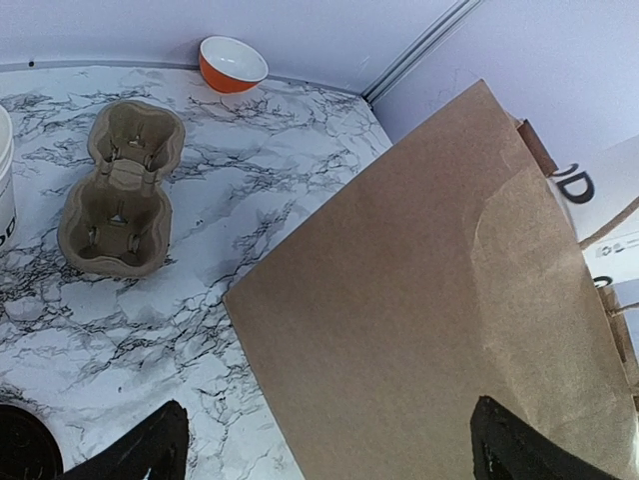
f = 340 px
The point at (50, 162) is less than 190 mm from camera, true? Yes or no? no
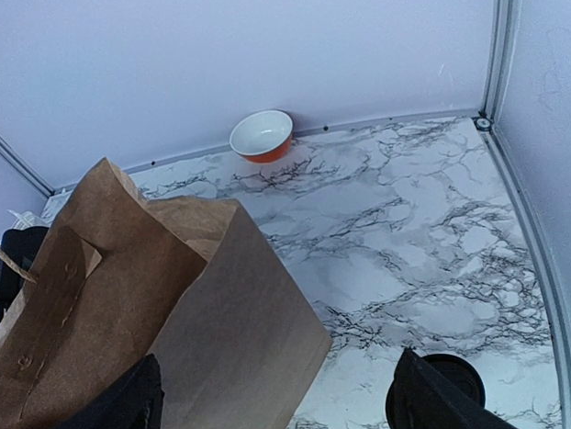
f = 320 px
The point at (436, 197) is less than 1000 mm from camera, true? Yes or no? yes
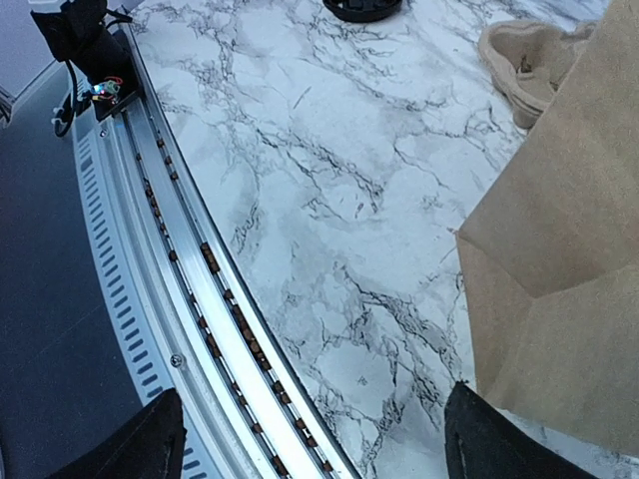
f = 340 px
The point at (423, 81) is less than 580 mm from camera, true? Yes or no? yes
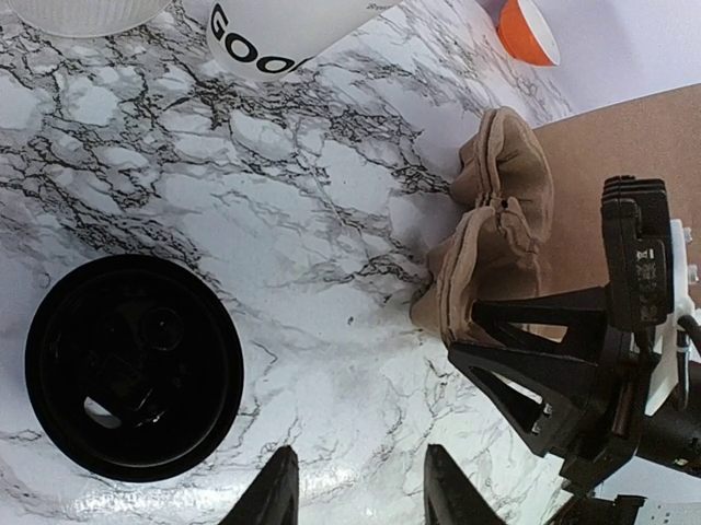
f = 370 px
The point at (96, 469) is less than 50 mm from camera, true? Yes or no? no
